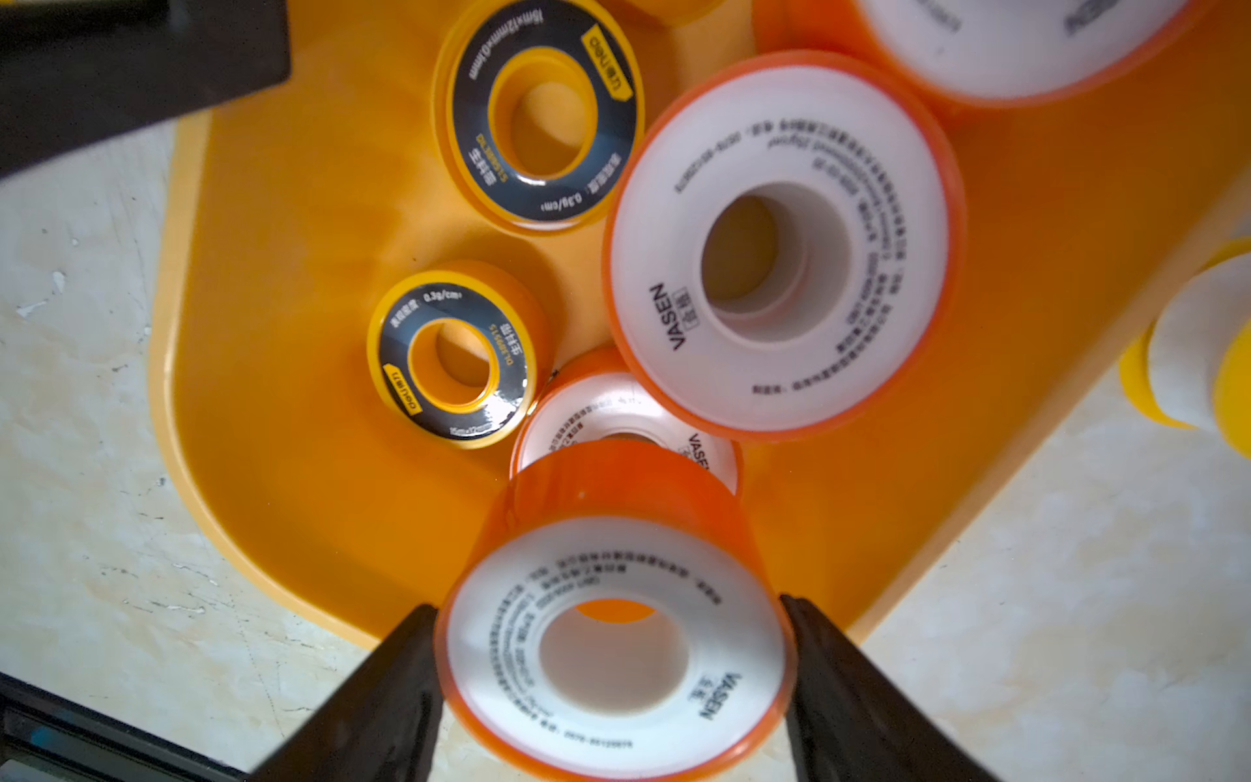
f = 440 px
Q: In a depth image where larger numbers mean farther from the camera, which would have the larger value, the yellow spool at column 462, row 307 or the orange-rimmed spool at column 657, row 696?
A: the yellow spool
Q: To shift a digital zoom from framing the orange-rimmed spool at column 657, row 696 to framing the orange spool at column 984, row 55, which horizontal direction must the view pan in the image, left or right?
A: right
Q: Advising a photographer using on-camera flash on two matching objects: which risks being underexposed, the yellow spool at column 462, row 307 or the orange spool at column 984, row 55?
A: the yellow spool
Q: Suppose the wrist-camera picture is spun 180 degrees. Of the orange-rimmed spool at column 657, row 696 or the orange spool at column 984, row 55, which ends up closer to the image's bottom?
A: the orange spool
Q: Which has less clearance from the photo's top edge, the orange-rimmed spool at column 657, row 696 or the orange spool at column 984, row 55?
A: the orange spool
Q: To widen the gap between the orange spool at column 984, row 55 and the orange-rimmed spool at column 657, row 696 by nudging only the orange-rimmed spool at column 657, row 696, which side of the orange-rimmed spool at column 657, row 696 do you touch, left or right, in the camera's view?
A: right
